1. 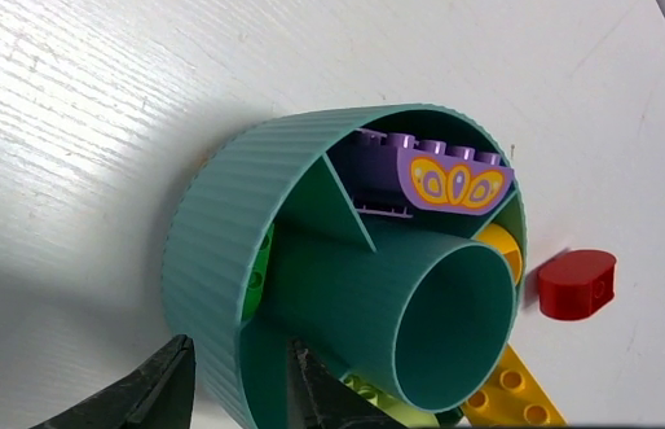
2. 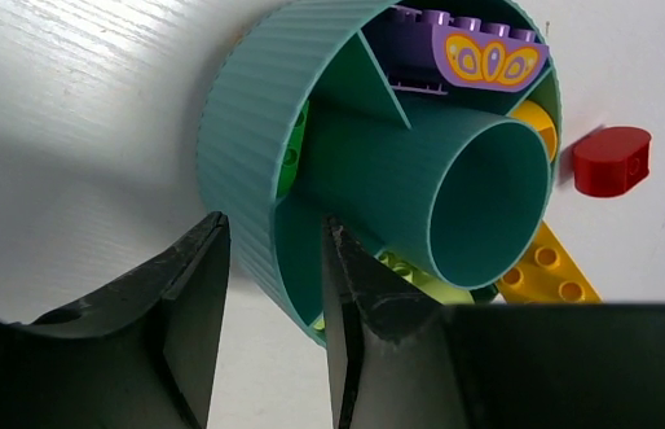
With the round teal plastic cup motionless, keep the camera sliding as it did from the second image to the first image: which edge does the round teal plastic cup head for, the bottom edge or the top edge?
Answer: The bottom edge
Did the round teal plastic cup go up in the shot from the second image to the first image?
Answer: No
